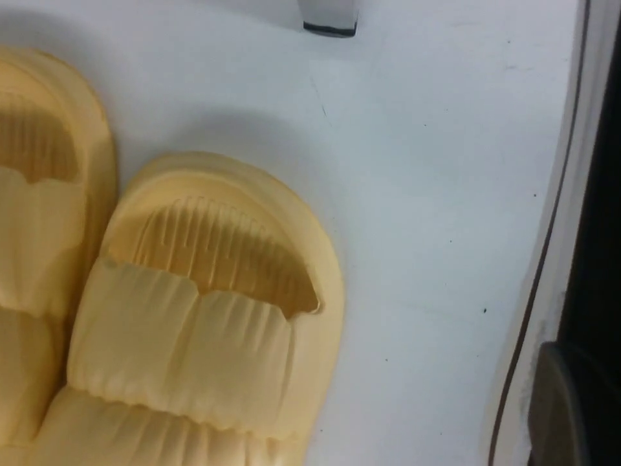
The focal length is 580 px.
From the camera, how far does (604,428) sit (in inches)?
3.29

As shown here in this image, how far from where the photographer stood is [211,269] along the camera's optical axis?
0.247 meters

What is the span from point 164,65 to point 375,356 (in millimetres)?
158

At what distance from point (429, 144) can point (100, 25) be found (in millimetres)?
150

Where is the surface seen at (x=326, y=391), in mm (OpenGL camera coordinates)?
(8, -73, -267)

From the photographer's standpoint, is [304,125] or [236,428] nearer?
[236,428]

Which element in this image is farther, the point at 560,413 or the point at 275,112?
the point at 275,112

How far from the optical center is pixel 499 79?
0.247 meters

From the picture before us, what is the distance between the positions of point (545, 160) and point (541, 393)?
164mm

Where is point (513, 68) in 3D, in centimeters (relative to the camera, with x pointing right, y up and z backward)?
(8.7, 7.1, -24.6)

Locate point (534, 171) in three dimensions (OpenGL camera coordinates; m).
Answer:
(0.098, 0.027, -0.250)

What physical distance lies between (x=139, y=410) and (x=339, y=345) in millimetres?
87

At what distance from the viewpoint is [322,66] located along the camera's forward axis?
253mm

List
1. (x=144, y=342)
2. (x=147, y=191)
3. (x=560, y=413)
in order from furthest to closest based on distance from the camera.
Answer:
(x=147, y=191) > (x=144, y=342) > (x=560, y=413)

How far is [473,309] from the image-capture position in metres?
0.258

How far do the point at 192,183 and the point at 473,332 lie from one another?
0.139 metres

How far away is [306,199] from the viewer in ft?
0.851

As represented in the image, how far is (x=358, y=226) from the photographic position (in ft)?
0.849

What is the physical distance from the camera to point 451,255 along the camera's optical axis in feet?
0.842

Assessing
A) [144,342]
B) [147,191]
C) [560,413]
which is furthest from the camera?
[147,191]

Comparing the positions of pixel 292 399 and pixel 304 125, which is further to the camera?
pixel 304 125

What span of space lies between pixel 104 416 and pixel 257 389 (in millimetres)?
54

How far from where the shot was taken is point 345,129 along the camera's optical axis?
0.255 m
